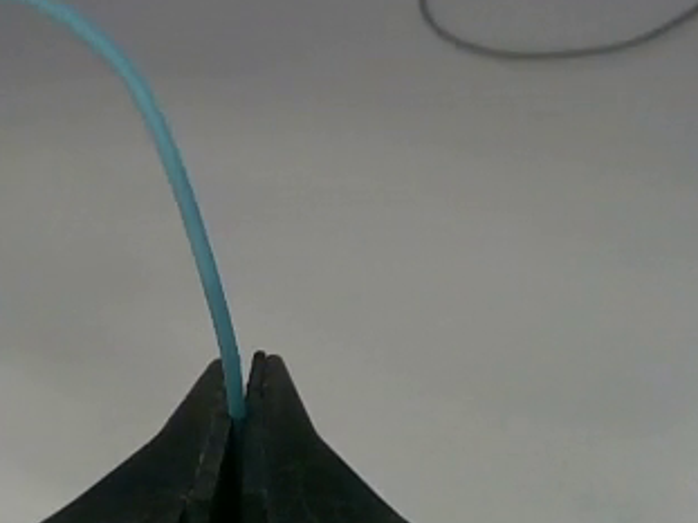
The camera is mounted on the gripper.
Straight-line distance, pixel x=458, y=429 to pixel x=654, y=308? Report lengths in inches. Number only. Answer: 4.2
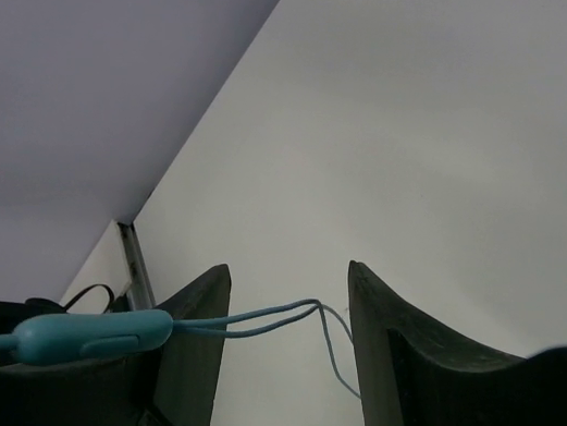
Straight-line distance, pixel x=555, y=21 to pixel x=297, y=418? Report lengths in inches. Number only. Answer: 12.6
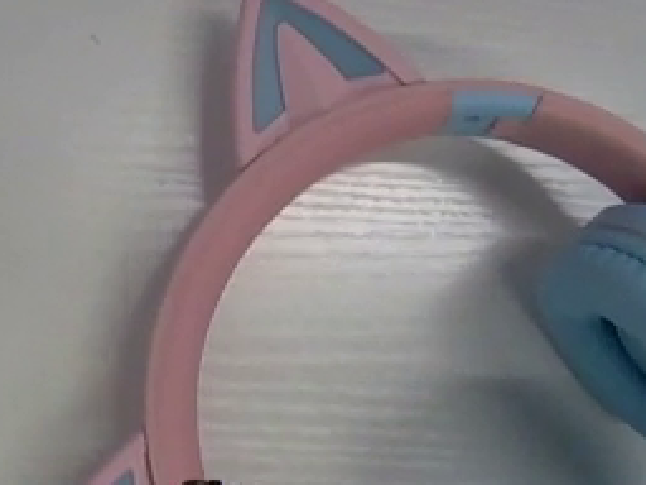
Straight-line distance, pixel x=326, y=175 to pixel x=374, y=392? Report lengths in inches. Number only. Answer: 2.5
